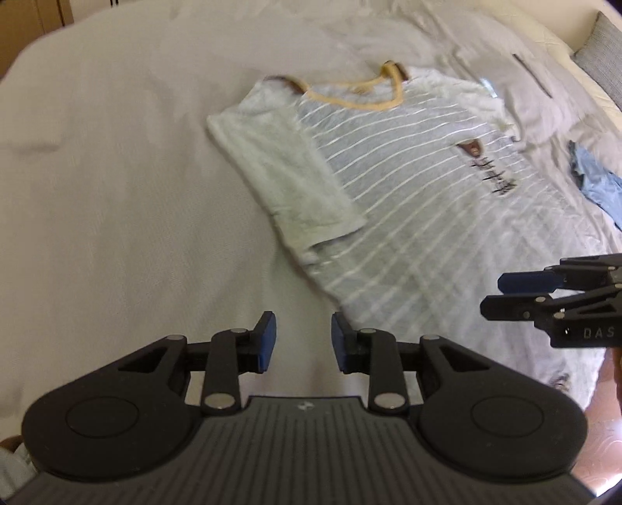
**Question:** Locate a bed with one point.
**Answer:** 117,175

